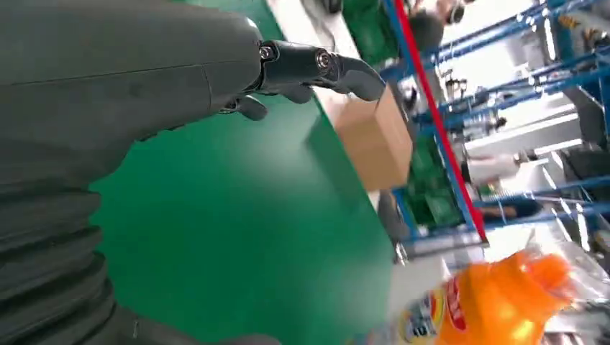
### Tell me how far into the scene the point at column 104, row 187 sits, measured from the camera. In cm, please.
From the look of it, the point at column 104, row 187 is 26.4cm from the camera.

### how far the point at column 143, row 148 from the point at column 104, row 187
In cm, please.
The actual distance between the point at column 143, row 148 and the point at column 104, row 187 is close to 5.9cm.

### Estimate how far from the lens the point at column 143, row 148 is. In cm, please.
The z-distance from the camera to the point at column 143, row 148 is 30.9cm.

